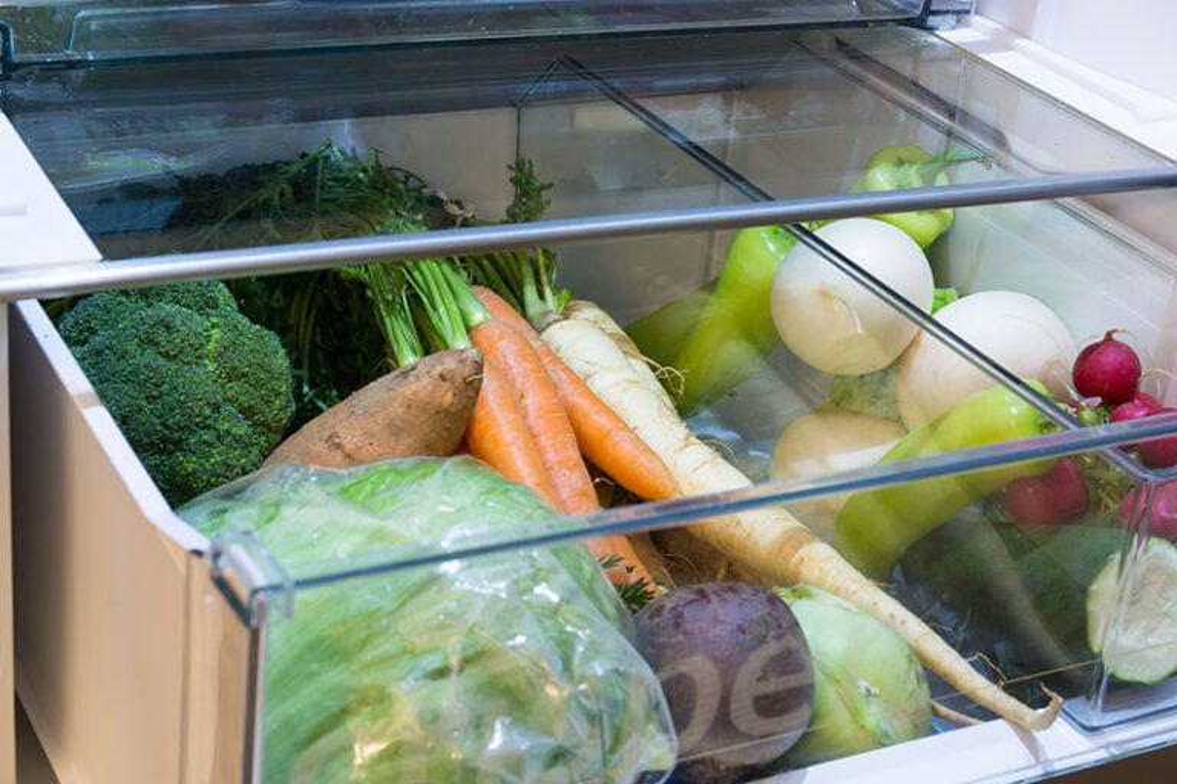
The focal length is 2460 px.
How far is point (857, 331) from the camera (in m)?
1.381
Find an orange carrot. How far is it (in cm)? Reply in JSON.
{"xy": [554, 441], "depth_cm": 136.6}
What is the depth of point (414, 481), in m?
1.215
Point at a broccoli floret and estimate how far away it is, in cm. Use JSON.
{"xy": [184, 380], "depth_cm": 125.5}
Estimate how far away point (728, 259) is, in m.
1.405
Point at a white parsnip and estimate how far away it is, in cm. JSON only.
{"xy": [765, 525], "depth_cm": 117.2}
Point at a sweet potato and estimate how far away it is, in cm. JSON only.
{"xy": [393, 415], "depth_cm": 127.9}
